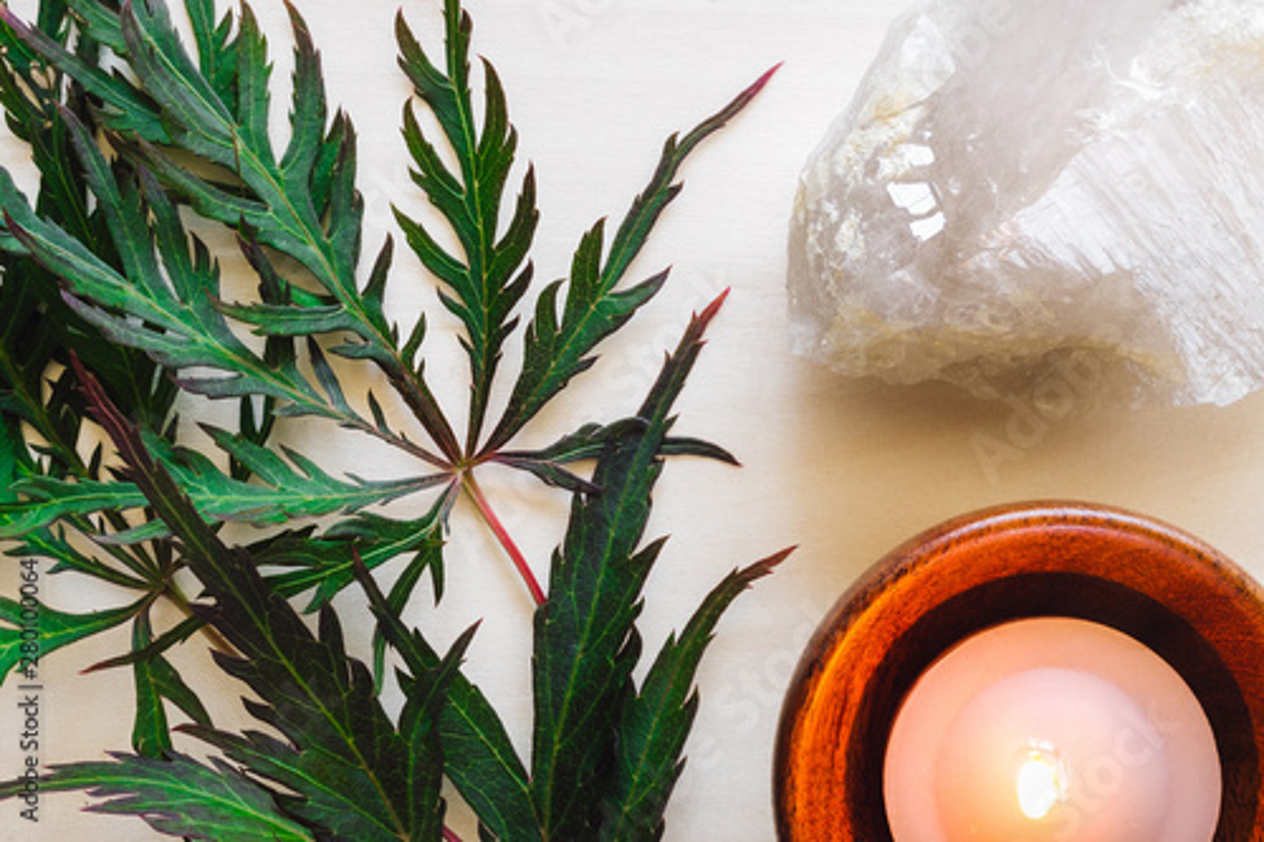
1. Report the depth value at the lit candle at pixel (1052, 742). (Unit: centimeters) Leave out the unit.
18.0
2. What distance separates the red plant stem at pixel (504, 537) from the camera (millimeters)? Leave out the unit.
204
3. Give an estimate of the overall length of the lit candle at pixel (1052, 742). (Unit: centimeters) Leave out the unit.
3.6
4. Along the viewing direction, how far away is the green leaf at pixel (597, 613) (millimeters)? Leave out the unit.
192
